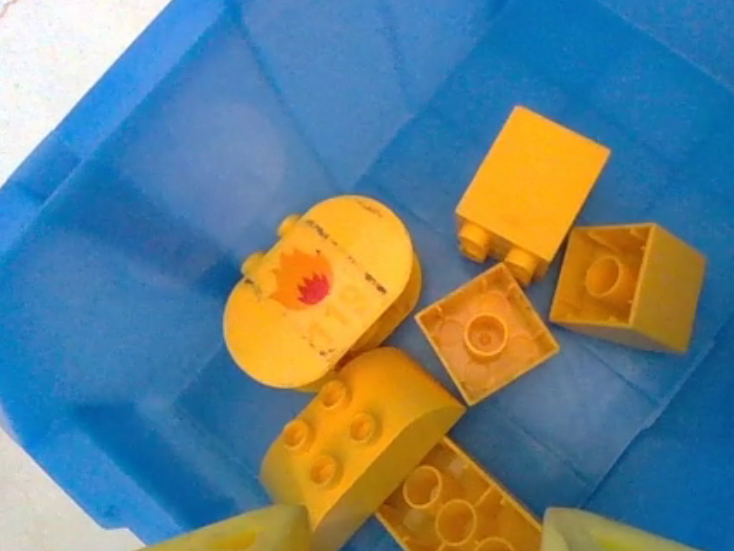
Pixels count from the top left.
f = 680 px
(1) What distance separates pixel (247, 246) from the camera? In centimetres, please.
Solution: 19.9 cm.
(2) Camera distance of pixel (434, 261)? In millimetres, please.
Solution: Roughly 226 mm.
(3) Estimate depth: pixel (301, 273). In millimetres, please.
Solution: It's 197 mm away.
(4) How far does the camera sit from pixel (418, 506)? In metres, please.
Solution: It's roughly 0.190 m from the lens.
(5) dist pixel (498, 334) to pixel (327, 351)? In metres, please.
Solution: About 0.050 m apart.
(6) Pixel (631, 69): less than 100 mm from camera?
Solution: No.
